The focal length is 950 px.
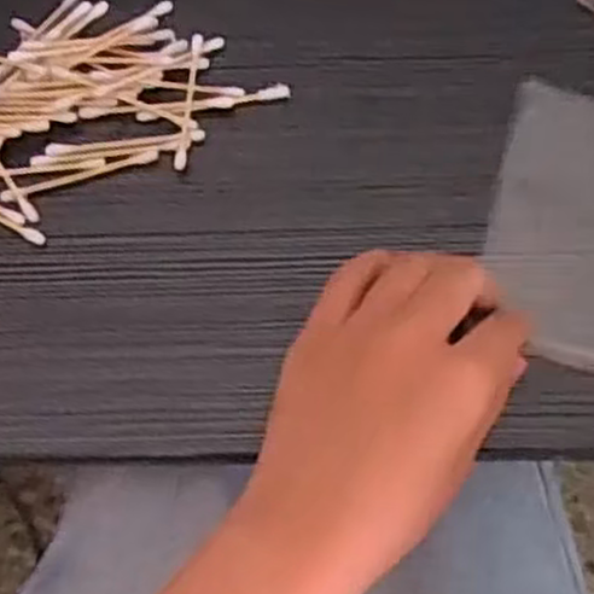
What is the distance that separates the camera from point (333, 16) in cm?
45.3

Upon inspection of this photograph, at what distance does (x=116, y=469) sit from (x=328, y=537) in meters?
0.12

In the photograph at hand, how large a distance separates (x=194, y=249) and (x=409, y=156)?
4.14 inches

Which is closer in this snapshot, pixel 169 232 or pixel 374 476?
pixel 374 476

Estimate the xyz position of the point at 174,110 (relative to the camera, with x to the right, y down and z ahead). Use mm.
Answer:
(-55, -84, 423)

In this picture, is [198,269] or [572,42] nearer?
[198,269]

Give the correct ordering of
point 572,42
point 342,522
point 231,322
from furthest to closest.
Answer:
point 572,42
point 231,322
point 342,522

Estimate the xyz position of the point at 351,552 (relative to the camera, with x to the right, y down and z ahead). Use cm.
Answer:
(1.7, 8.2, 30.2)

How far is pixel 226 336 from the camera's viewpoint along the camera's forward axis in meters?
0.38

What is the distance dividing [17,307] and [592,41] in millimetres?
285

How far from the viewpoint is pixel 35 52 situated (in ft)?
1.39

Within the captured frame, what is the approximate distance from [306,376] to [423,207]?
122 mm

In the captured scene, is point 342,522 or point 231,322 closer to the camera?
point 342,522

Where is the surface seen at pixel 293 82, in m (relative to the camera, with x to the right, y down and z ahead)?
(-0.002, -0.098, 0.435)

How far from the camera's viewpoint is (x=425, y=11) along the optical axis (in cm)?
45.8

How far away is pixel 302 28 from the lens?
1.470 ft

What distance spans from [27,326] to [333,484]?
0.511ft

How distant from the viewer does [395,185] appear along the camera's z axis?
1.372ft

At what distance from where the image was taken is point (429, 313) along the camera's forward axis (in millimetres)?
319

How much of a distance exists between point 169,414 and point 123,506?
48 mm

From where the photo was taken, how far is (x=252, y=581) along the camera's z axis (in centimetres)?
29.3

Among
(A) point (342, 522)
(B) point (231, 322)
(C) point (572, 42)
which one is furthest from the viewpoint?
(C) point (572, 42)

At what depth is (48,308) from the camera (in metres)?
0.39
